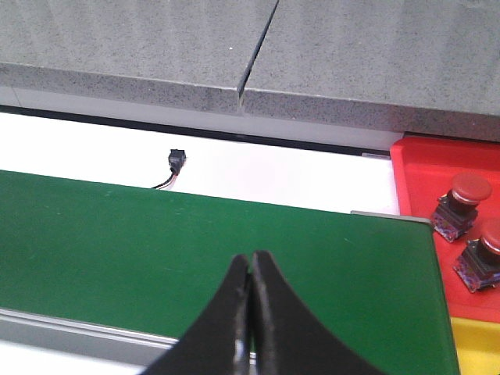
| the red button at (x=469, y=185) offset from gripper (L/R) | 22.2 cm right. |
| the yellow tray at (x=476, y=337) sideways correction | 20.0 cm right. |
| jaw tips to the red button at (x=469, y=185) forward along the gripper's pointing direction | 27.2 cm. |
| gripper advance to level with the yellow tray | 17.7 cm. |
